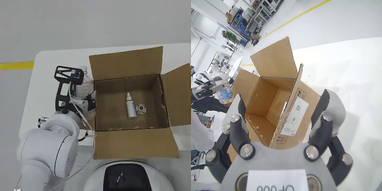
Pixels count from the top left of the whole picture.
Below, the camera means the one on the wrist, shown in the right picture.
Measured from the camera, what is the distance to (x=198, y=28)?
524.4cm

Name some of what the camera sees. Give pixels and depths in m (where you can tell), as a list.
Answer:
- clear water bottle [225,93]
- open cardboard box [262,96]: 0.516 m

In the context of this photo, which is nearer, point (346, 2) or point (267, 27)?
point (346, 2)

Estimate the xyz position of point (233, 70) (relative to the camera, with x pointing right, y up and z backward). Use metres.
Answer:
(-1.373, 0.656, -2.129)

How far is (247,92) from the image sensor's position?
1.502 ft

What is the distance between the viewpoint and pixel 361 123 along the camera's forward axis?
25.6 centimetres

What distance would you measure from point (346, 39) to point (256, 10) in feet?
17.349

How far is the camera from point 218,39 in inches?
231.55

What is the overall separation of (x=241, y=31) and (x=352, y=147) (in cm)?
724.2

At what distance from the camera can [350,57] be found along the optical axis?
0.338m

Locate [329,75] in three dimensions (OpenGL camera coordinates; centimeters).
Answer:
(18.4, 8.7, -37.9)

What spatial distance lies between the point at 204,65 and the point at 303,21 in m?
7.829

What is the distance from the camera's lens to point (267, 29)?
146.71 inches

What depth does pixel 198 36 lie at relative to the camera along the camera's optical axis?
216.58 inches

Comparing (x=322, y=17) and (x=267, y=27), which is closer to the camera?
(x=322, y=17)

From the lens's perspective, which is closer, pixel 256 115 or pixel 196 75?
pixel 256 115

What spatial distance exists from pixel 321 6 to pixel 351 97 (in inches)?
88.69

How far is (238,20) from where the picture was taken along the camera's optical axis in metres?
4.777
